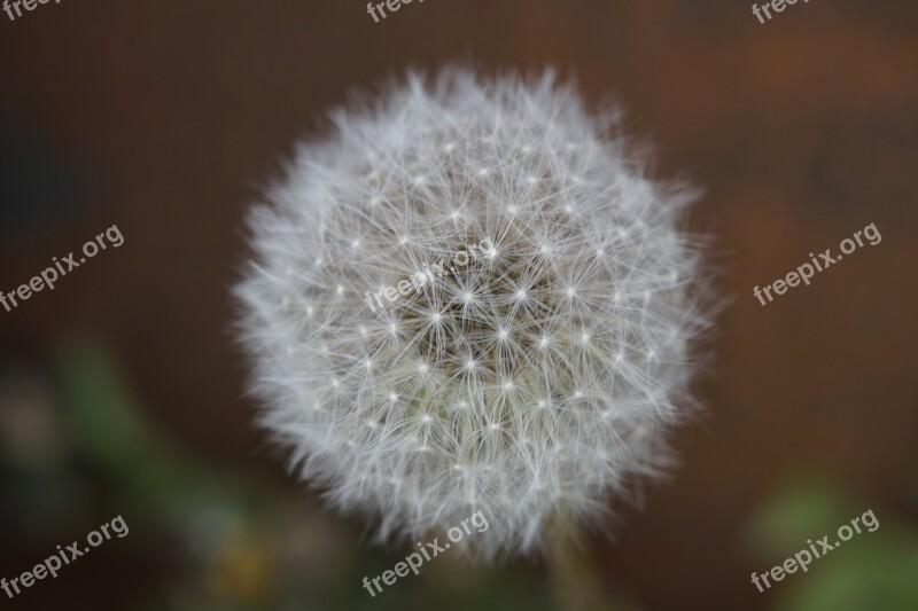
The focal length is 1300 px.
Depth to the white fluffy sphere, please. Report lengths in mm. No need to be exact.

114 mm

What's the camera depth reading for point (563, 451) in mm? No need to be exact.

118 mm

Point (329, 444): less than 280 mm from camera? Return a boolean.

true

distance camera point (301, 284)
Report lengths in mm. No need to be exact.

122 mm

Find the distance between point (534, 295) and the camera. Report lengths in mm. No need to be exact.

115 mm

